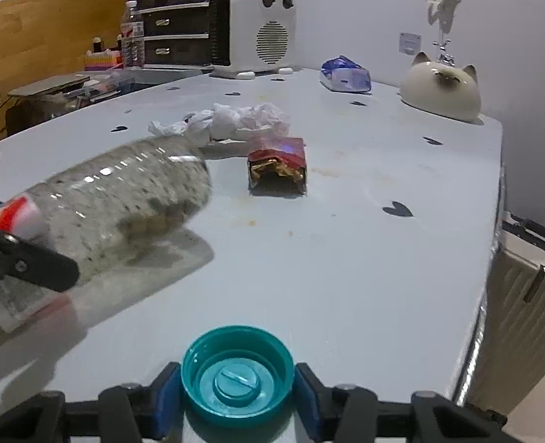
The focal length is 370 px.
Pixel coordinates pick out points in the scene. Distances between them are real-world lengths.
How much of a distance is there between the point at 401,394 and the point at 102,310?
0.564 ft

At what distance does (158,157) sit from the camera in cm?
21.1

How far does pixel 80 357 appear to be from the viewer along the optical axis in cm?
16.4

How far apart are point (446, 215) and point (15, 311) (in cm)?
33.9

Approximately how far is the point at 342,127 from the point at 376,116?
0.12 meters

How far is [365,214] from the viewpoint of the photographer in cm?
30.5

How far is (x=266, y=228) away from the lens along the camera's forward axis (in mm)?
278

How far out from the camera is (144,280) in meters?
0.22

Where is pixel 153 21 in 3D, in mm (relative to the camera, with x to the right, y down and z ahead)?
(-329, -607, 938)

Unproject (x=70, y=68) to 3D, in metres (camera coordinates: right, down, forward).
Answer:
(-0.684, -0.570, 1.079)

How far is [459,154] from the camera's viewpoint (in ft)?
1.56

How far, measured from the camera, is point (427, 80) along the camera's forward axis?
654mm

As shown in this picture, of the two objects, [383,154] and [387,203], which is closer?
[387,203]

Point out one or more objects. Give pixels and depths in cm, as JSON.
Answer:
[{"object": "teal bottle cap", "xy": [236, 373], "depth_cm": 13.5}]

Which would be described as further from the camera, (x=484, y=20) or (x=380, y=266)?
(x=484, y=20)

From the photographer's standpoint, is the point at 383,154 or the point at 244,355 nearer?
the point at 244,355

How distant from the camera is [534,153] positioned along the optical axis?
0.73m

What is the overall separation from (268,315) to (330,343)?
38 mm
